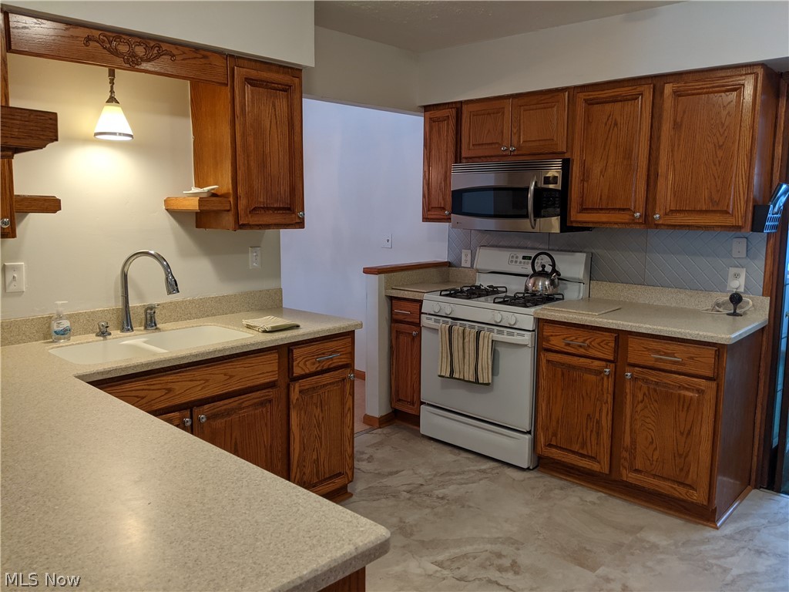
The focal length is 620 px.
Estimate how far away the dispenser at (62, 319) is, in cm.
253.7
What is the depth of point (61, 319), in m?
2.514
